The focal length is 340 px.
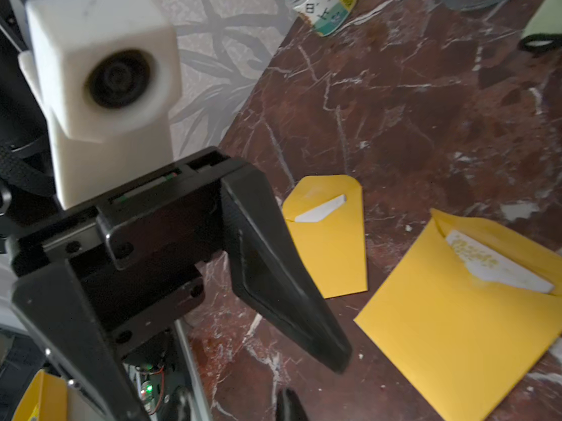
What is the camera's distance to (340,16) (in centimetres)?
55.9

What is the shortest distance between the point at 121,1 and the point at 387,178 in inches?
12.91

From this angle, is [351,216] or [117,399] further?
[351,216]

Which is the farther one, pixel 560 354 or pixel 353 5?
pixel 353 5

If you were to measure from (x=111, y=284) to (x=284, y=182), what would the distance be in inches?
14.47

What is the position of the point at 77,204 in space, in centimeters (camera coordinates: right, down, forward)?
(-8.6, -0.2, 13.2)

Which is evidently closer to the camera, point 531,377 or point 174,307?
point 174,307

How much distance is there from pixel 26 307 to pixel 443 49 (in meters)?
0.432

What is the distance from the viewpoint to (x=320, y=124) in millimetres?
493

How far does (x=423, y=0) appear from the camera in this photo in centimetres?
45.2

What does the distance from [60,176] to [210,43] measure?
0.659 metres

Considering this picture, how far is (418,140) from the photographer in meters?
0.364

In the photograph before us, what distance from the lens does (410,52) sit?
42.8 cm

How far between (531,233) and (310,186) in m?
0.207

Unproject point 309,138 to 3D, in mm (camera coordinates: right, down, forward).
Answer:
(37, -96, 498)

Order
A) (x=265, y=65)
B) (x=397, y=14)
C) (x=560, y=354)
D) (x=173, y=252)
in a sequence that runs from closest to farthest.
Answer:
1. (x=173, y=252)
2. (x=560, y=354)
3. (x=397, y=14)
4. (x=265, y=65)

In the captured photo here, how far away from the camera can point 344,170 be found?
421 mm

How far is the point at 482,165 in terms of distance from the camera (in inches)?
12.20

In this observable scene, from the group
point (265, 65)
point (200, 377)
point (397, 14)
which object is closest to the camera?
point (200, 377)

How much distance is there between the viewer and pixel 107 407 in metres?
0.092

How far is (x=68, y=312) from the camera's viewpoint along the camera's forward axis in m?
0.100

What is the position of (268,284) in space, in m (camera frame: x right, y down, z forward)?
(-0.006, 0.031, 0.154)

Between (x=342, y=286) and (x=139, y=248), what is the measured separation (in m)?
0.252
